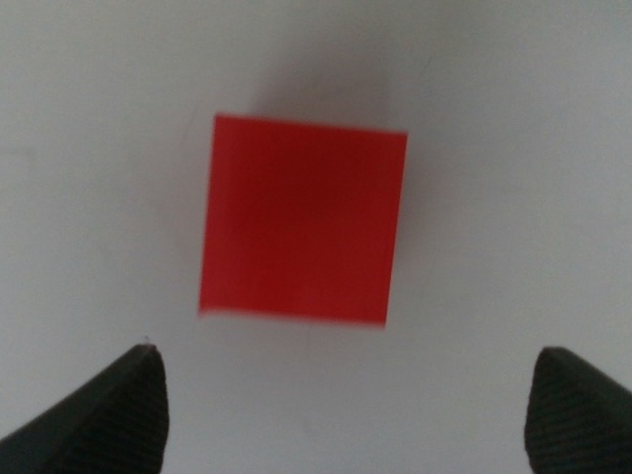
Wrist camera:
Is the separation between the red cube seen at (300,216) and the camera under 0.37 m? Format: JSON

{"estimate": true}

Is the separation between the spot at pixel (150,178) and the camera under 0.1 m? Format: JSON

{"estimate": false}

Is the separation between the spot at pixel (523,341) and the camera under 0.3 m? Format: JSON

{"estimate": true}

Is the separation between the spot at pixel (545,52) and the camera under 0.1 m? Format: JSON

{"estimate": false}

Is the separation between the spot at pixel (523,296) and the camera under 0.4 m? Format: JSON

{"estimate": true}

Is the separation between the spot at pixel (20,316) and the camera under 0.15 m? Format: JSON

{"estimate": false}

